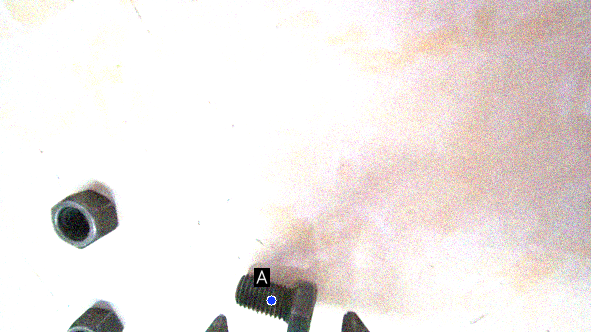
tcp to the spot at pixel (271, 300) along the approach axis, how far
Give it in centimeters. About 0.6 cm
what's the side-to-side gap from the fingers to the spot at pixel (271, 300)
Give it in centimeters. 0.5 cm left
